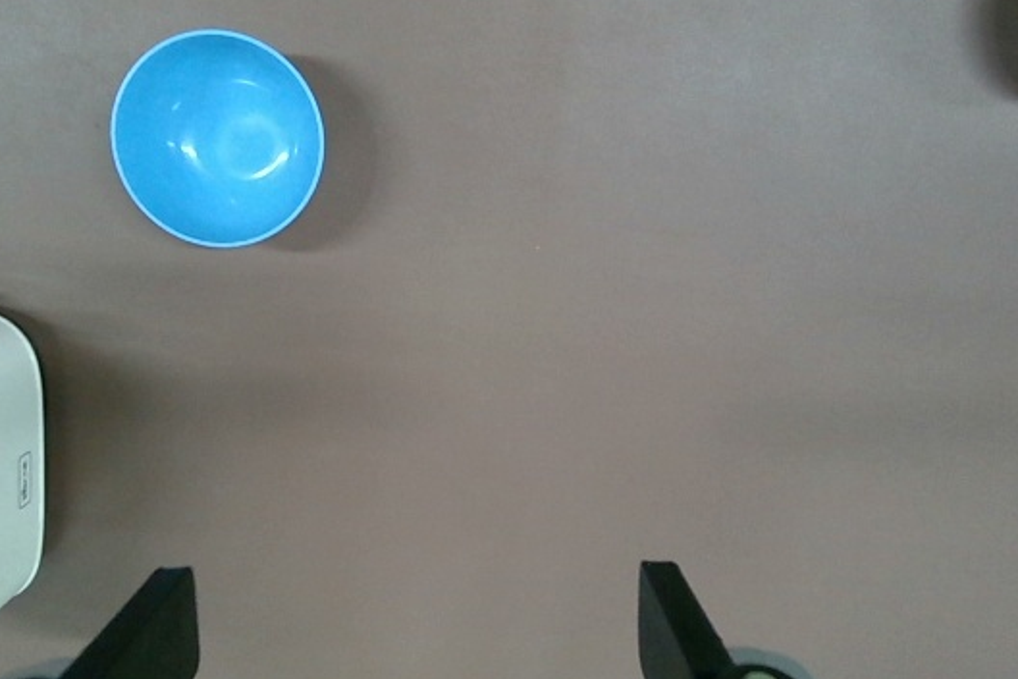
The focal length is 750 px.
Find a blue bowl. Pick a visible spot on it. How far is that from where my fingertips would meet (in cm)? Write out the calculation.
Where the fingertips would meet: at (421, 578), depth: about 16.4 cm
Blue bowl: at (216, 118), depth: about 50.3 cm
Forward = object depth - fingertip depth = 50.3 - 16.4 = 33.9 cm
Right of the fingertips: about -16.0 cm
Down from the fingertips: about -18.2 cm
Straight-line distance = sqrt(forward^2 + right^2 + down^2) = sqrt(33.9^2 + (-16.0)^2 + (-18.2)^2) = 41.7 cm
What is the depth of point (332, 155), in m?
0.523
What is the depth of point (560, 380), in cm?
55.4
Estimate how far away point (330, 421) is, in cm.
56.1
